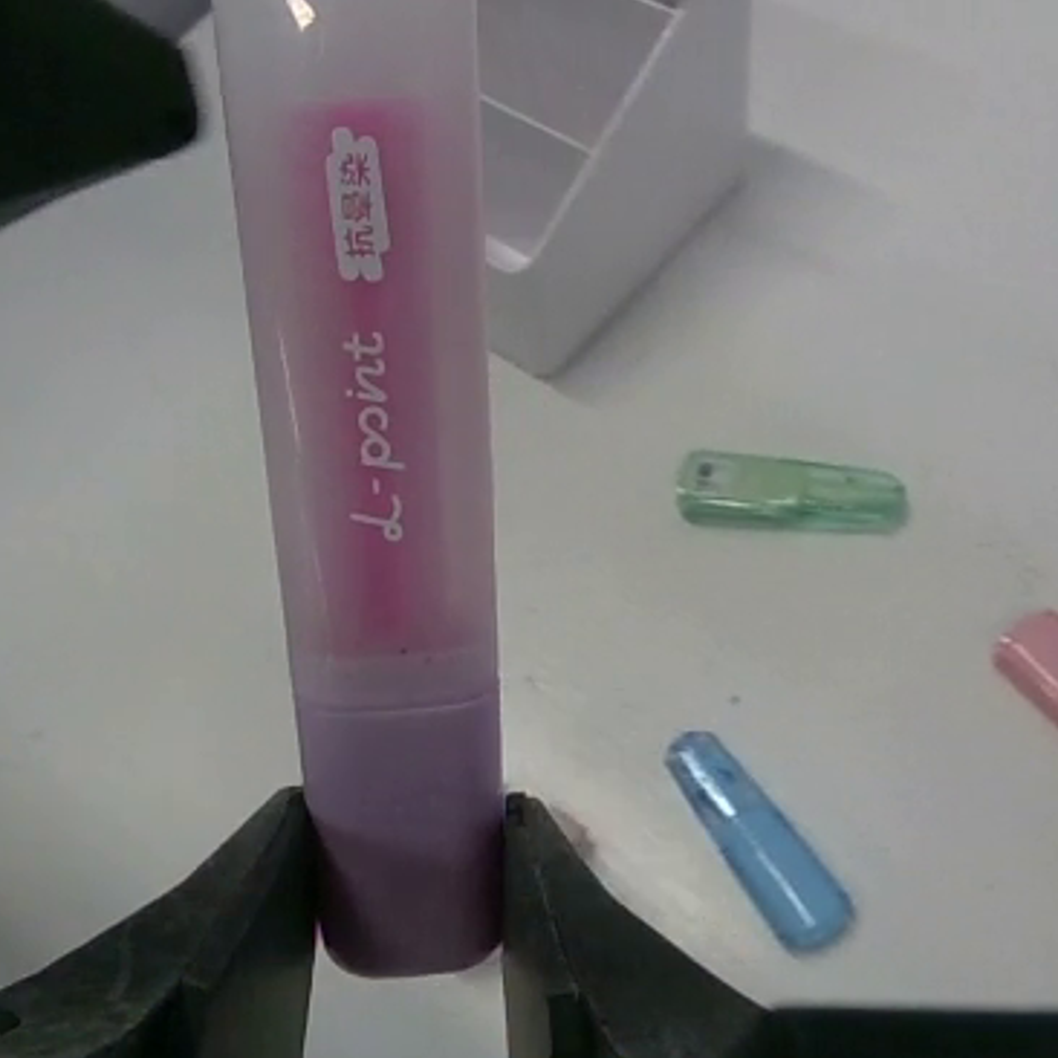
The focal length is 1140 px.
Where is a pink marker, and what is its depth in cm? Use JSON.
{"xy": [348, 85], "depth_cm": 9.7}
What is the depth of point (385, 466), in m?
0.11
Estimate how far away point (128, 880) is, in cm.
45.4
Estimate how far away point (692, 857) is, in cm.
40.3
